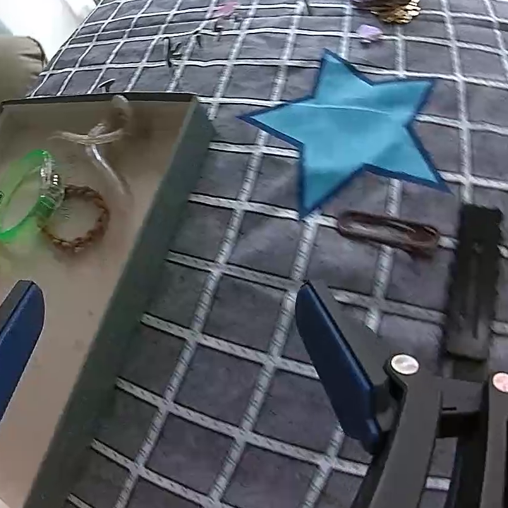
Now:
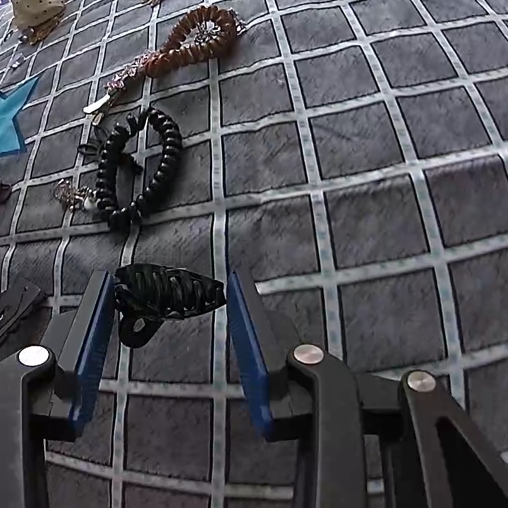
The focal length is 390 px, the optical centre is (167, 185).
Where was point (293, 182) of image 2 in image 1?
out of view
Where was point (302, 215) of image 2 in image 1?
out of view
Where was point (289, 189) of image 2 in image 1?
out of view
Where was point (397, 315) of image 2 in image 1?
out of view
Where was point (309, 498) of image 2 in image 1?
on the gripper
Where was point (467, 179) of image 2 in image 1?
out of view
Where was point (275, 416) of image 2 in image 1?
on the gripper
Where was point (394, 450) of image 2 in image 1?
on the gripper
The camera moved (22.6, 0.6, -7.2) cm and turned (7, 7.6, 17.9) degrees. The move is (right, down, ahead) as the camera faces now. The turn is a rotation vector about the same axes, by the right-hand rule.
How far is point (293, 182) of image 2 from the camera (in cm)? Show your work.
Same point in image 1: out of view, so can't triangulate
Estimated depth ≈ 15.8 cm
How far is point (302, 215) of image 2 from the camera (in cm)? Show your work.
Same point in image 1: out of view, so can't triangulate
Estimated depth ≈ 14.9 cm
